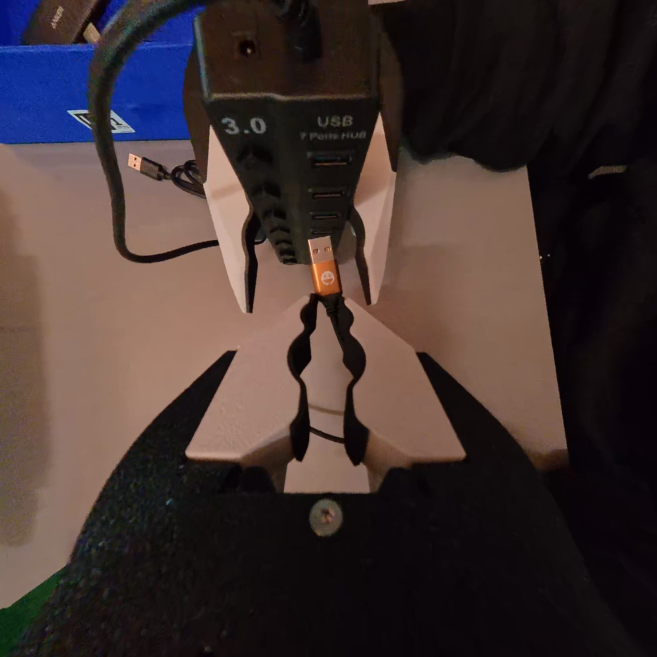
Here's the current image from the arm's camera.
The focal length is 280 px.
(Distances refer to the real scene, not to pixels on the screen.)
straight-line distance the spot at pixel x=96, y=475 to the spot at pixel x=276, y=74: 0.368 metres
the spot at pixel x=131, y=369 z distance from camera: 0.278 metres
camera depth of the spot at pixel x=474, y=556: 0.045 metres
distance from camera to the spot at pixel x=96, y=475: 0.275 metres
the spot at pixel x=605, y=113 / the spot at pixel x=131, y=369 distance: 0.480 metres
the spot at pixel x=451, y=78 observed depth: 0.204 metres
